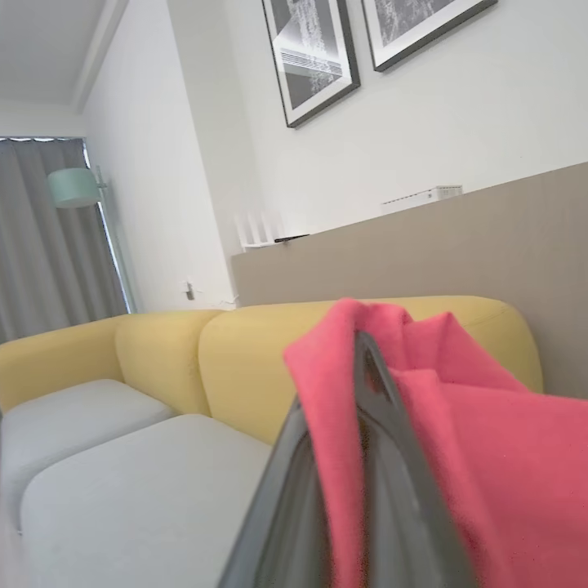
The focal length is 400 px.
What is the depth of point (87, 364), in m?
2.30
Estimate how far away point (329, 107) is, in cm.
151.2
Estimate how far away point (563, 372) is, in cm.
82.7
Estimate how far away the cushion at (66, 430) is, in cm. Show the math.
Real size ≈ 65.0 cm
Edge pixels: (1, 479), (127, 386)
Size in the image = √((127 - 1)² + (479 - 386)²) = 157 px
Distance from the camera = focal length × real size / size in the image = 400 × 65.0 / 157 = 165.6 cm
